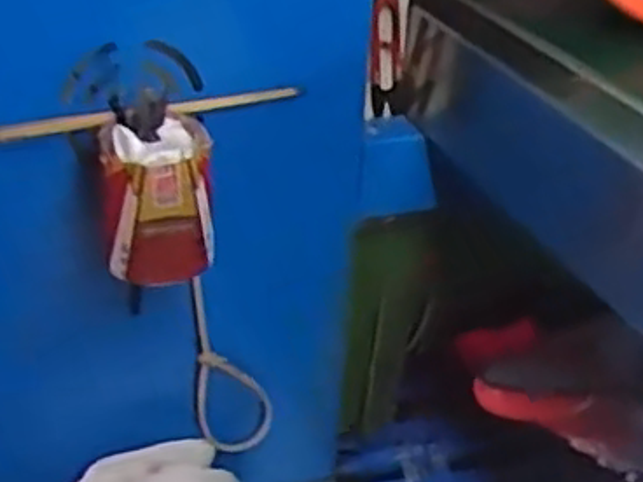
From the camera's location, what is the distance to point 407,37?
27.30 inches

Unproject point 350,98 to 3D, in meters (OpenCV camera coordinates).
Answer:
(0.019, -0.097, 0.687)

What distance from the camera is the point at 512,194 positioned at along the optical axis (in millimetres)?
720

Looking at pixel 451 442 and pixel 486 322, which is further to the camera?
pixel 486 322

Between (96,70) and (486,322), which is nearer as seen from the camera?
(96,70)

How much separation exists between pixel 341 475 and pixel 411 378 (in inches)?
7.62

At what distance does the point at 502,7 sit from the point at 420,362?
0.41 metres

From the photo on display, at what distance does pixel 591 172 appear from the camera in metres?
0.68

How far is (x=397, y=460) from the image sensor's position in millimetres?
897

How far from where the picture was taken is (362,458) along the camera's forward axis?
89.2 cm

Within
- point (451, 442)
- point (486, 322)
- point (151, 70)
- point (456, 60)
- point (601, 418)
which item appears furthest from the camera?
point (486, 322)

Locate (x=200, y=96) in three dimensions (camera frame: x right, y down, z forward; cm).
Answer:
(-7.6, -9.1, 62.7)

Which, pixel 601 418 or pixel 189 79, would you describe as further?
pixel 601 418

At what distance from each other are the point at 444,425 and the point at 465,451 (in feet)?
0.16

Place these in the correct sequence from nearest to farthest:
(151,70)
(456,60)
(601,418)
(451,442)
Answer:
(151,70) → (456,60) → (601,418) → (451,442)

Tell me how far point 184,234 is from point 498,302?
48.5 cm

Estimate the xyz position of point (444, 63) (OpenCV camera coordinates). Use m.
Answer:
(0.084, -0.121, 0.696)

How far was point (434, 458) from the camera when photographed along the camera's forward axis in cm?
90.6

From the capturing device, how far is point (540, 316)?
3.418 ft

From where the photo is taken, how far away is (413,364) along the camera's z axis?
102.4 centimetres

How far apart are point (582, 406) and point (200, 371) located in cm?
31.9

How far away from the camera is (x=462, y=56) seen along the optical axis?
2.259ft

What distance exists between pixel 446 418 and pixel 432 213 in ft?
0.99
